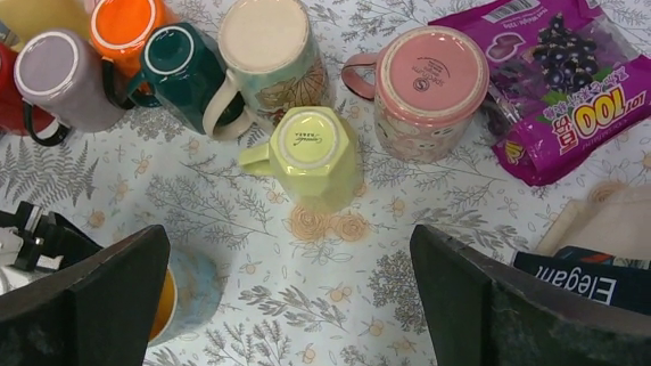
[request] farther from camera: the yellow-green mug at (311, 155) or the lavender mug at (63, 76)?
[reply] The lavender mug
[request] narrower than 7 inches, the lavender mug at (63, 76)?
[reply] Yes
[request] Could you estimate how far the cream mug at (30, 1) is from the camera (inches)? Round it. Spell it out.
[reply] Eighteen inches
